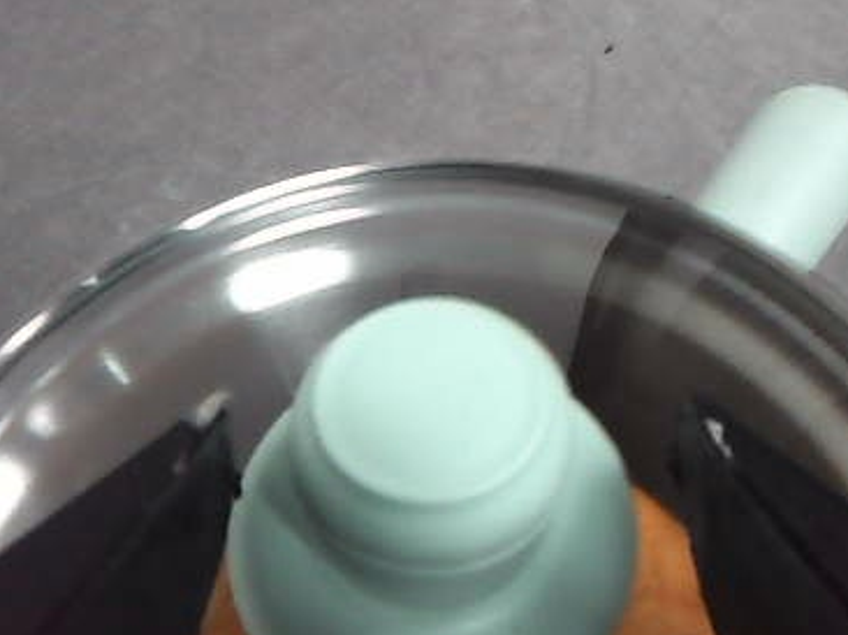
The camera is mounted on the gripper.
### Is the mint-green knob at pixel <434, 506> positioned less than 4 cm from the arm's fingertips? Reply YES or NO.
YES

